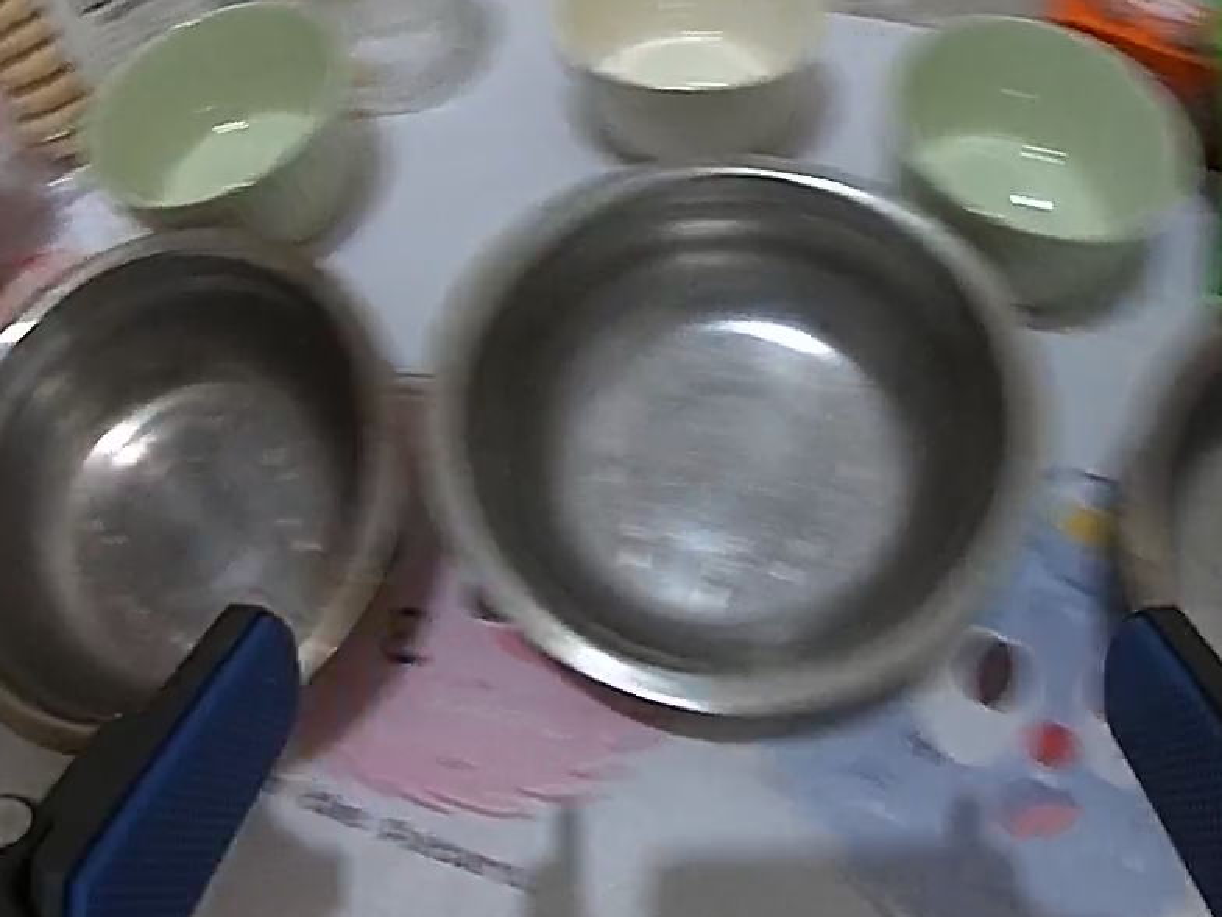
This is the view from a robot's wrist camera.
Operator: With fingers that open to 4 inches, is the large steel bowl at (731, 442) too wide for the gripper to close around it? Answer in JSON.
Robot: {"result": true}
Operator: In image coordinates, is the large steel bowl at (731, 442) located right or left of the small green bowl at (1034, 139)? Answer in JSON.
Robot: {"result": "left"}
Operator: Up or down: where is the large steel bowl at (731, 442) in the image relative to the small green bowl at (1034, 139)? Answer in JSON.
Robot: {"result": "down"}
